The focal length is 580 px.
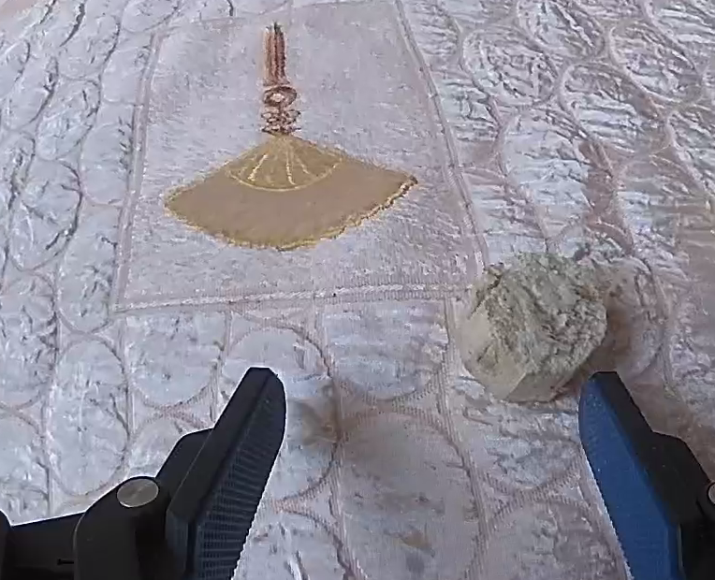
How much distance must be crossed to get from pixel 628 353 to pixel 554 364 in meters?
0.030

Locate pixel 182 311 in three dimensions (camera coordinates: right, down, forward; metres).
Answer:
(-0.048, 0.007, 0.155)

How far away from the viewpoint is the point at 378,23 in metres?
0.203

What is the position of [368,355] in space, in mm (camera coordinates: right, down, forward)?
(3, 16, 142)

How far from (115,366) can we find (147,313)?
0.058 feet

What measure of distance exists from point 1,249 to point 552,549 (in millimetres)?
193

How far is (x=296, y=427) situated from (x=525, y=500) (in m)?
0.056

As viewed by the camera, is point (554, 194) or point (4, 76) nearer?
point (554, 194)

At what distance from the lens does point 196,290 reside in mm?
158

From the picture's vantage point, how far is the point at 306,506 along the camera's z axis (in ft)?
0.414

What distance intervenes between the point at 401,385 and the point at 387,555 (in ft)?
0.134

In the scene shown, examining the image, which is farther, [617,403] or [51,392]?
[51,392]

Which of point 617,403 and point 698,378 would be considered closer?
point 617,403

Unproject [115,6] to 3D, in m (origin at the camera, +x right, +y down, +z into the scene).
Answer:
(-0.123, -0.134, 0.240)

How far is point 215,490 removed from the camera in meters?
0.084

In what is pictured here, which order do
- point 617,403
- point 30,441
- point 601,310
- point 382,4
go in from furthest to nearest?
point 382,4
point 30,441
point 601,310
point 617,403

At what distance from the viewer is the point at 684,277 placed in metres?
0.138

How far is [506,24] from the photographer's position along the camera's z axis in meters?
0.195

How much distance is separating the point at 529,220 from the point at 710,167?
6.5cm

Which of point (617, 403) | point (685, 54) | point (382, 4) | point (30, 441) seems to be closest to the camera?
point (617, 403)

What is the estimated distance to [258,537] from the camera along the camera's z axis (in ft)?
0.407

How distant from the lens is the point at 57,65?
224 mm

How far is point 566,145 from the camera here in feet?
0.536
